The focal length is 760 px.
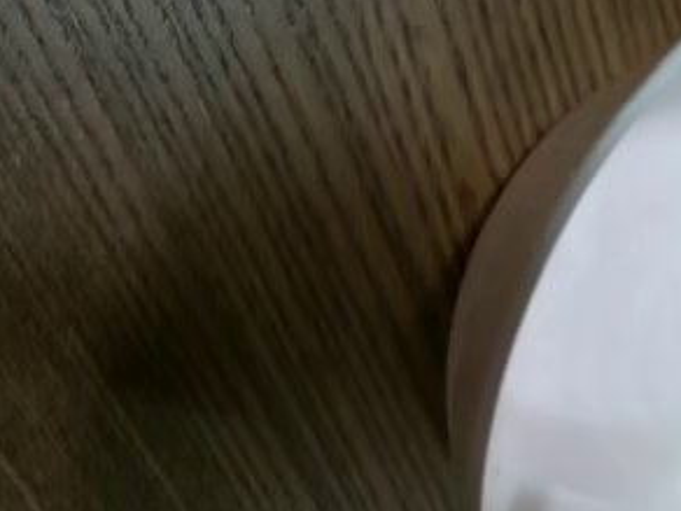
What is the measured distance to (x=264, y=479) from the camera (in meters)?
0.117

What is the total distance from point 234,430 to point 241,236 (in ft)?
0.095

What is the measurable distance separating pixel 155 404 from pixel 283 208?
34 mm

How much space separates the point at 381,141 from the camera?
11.1 centimetres

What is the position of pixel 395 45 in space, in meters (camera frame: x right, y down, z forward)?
(0.008, -0.030, 0.109)

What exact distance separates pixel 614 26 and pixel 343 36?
0.042 m

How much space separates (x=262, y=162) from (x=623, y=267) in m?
0.060

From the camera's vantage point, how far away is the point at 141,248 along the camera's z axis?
109 millimetres

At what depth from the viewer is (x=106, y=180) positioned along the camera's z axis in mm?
107

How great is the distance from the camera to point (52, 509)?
4.47 inches

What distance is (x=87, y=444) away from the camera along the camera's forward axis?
112 millimetres

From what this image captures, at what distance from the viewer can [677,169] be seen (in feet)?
0.383

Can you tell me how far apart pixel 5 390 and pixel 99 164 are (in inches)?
1.31

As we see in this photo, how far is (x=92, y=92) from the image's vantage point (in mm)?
105

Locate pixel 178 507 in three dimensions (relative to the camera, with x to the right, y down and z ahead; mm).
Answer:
(-24, 38, 116)

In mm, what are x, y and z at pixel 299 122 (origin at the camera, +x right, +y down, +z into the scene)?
(-5, -18, 109)

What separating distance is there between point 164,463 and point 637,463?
3.10 inches

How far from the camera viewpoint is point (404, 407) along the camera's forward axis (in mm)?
118
